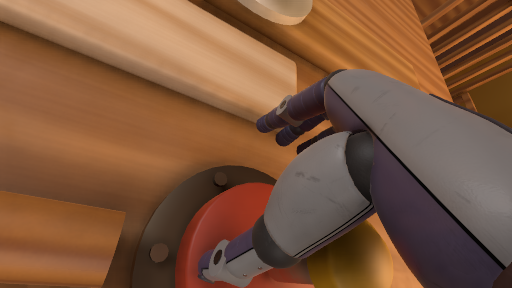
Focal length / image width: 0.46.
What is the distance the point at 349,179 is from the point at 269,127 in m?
0.13

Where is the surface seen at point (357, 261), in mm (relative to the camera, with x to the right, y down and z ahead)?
(43, 50, 105)

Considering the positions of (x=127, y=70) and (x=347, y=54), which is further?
(x=347, y=54)

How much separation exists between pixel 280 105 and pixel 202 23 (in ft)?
0.50

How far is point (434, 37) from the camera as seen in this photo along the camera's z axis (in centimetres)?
105.7

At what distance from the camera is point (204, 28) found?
0.26 metres

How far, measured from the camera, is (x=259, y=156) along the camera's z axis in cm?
27.1

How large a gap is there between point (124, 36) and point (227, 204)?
0.17 m

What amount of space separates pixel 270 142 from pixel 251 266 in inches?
7.40

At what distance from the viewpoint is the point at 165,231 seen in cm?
17.7

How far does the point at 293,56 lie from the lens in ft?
1.27

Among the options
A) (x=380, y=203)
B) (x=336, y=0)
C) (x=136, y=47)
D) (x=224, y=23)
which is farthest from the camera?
(x=336, y=0)

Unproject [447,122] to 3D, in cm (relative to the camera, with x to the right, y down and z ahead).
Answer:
(4.9, -0.5, 6.2)

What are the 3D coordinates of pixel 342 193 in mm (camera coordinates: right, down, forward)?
(27, 16, 78)

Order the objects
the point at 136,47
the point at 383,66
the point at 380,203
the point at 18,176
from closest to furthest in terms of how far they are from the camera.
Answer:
1. the point at 380,203
2. the point at 18,176
3. the point at 136,47
4. the point at 383,66

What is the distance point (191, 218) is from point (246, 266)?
0.09 metres

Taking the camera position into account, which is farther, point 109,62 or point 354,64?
point 354,64

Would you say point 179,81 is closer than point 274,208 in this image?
No

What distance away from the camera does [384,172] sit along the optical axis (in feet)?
0.22

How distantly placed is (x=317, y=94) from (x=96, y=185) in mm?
168

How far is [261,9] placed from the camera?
31.0 centimetres

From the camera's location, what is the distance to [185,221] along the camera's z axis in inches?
7.35

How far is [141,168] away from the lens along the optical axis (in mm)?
201
